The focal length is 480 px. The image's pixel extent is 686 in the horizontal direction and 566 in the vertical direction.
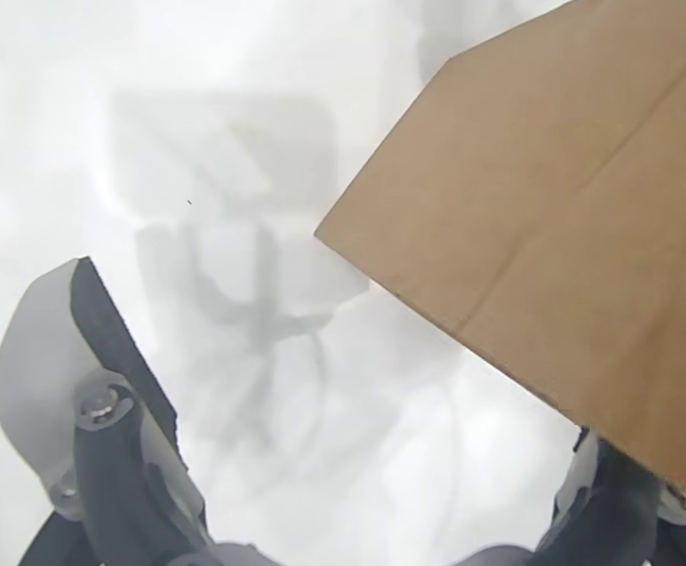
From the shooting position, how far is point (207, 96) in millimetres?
151

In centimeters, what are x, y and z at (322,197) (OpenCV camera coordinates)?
(-0.7, -3.0, 16.7)

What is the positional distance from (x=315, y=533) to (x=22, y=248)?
0.494 feet

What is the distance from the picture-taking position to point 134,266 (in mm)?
157

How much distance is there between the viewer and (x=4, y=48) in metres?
0.135

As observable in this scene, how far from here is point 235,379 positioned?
174 millimetres

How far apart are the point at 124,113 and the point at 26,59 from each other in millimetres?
29

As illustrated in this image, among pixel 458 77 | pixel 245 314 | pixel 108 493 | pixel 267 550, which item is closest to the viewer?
pixel 108 493

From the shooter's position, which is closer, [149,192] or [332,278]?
[149,192]

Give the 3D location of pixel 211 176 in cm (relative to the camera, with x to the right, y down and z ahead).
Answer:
(-4.3, -3.5, 15.7)

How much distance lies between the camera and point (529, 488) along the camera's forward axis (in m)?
0.221

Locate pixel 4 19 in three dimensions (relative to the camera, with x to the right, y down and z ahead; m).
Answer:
(-0.096, -0.075, 0.133)

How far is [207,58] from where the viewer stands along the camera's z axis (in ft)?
0.486

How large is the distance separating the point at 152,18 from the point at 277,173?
5.9cm

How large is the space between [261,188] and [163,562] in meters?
0.119

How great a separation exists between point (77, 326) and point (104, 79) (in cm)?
9.8

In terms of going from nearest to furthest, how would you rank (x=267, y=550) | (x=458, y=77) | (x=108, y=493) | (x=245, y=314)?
(x=108, y=493), (x=458, y=77), (x=245, y=314), (x=267, y=550)

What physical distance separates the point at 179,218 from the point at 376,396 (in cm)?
9.9

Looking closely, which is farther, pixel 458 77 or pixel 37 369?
pixel 458 77

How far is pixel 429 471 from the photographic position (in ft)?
0.668

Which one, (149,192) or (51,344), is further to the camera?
(149,192)

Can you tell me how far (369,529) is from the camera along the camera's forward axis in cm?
20.2

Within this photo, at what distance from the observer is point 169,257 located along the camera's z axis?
0.522ft
